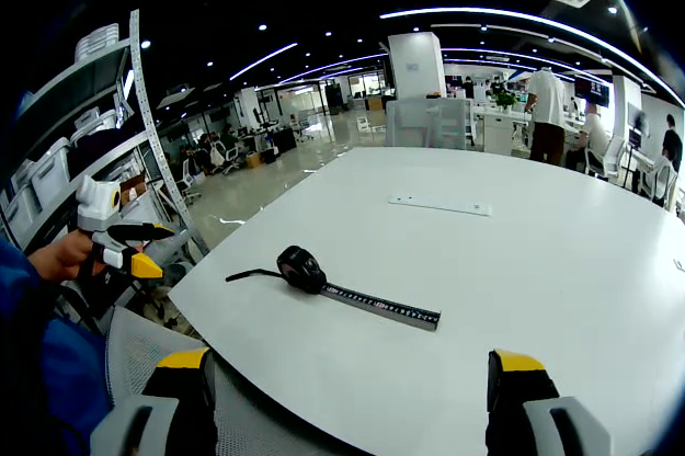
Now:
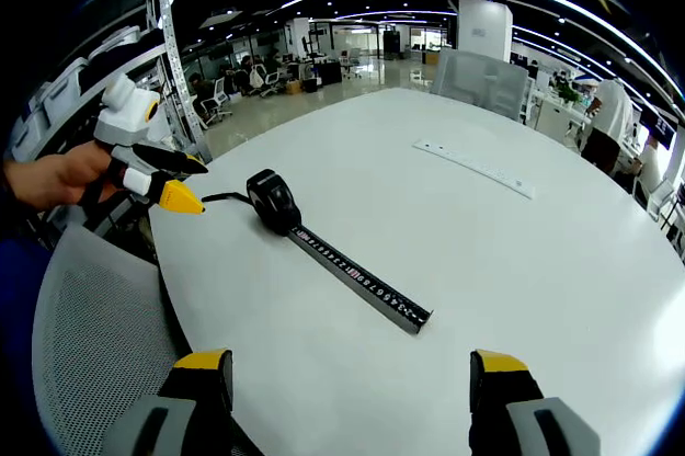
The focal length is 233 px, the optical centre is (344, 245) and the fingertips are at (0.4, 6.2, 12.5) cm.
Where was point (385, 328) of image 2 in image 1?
[408, 334]
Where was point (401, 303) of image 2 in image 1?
[419, 313]
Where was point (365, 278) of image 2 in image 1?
[389, 306]
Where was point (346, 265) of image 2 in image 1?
[373, 301]
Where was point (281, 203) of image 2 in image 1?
[311, 270]
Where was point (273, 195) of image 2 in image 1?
[306, 265]
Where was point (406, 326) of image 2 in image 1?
[427, 327]
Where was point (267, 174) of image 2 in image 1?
[295, 250]
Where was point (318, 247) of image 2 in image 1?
[347, 295]
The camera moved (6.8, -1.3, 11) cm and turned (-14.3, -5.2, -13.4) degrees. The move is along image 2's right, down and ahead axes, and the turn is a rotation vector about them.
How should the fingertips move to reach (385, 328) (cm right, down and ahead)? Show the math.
Same point in image 1: (408, 334)
Lens distortion: too large to triangulate
Depth ≈ 23.9 cm
Right of the camera ≈ 4.4 cm
Down from the camera ≈ 9.0 cm
From the fingertips = (right, down, depth) - fingertips = (4.4, 9.0, 23.9) - (0.4, 6.2, 12.5) = (4.0, 2.8, 11.4) cm
Is that point where the fingertips would close? no
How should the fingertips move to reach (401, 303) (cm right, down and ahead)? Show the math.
Same point in image 1: (419, 313)
Lens distortion: too large to triangulate
Depth ≈ 23.8 cm
Right of the camera ≈ 6.1 cm
Down from the camera ≈ 6.2 cm
From the fingertips = (right, down, depth) - fingertips = (6.1, 6.2, 23.8) - (0.4, 6.2, 12.5) = (5.7, 0.0, 11.3) cm
Is that point where the fingertips would close? no
